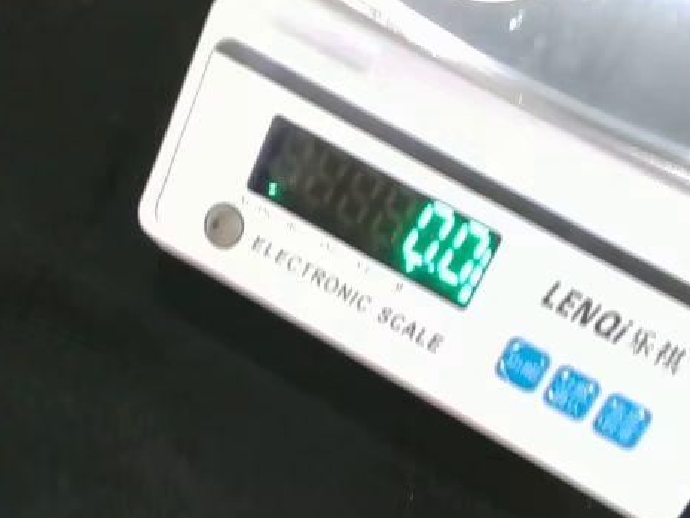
<question>Now find how far the lit green display @ (452, 253) is from the point at (491, 512).
A: 50 mm
B: 87 mm</question>
<answer>B</answer>
<question>Now find how far the point at (611, 273) is from the point at (574, 480).
A: 115 mm
B: 64 mm</question>
<answer>B</answer>
<question>Now find how far the point at (442, 372) is from the point at (330, 295).
A: 92 mm
B: 137 mm
C: 62 mm
D: 42 mm</question>
<answer>D</answer>
<question>Now find how far the point at (287, 170) is from the point at (638, 481).
A: 79 mm
B: 25 mm
C: 44 mm
D: 139 mm</question>
<answer>D</answer>
<question>At what distance from the camera does the lit green display @ (452, 253) appear?
A: 266 mm
B: 824 mm
C: 468 mm
D: 1453 mm</question>
<answer>A</answer>
